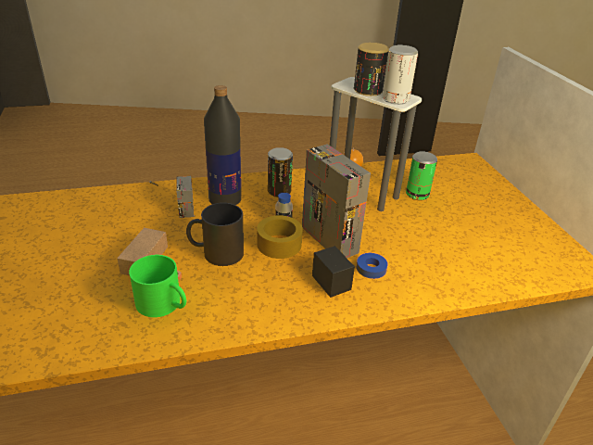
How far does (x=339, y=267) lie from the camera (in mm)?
1078

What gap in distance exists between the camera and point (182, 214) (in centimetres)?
131.1

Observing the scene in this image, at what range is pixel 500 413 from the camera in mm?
1721

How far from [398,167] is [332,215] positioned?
0.314 m

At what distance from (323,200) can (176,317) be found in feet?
1.355

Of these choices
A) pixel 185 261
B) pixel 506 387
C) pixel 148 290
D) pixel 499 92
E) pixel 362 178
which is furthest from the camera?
pixel 506 387

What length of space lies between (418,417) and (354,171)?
1.022 m

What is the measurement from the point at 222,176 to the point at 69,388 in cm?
100.5

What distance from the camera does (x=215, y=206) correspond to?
117.6 centimetres

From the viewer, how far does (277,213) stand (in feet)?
4.162

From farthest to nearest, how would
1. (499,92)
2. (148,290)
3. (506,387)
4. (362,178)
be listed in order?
(506,387) → (499,92) → (362,178) → (148,290)

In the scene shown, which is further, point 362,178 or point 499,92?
point 499,92

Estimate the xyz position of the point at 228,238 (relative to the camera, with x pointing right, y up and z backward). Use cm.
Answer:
(-14.9, -3.5, -112.9)

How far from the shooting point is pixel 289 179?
139.4cm

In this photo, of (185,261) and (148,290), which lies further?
(185,261)

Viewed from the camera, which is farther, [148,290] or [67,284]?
[67,284]

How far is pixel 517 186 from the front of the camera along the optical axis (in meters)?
1.510

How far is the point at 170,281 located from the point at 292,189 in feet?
1.787

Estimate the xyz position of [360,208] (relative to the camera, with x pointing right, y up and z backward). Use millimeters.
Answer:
(143, 32, -1146)

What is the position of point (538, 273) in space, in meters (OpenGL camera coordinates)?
(0.561, -0.119, -1.197)

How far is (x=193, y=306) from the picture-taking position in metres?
1.062

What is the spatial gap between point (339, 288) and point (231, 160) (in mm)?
434

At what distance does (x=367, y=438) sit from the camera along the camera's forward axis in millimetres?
1654
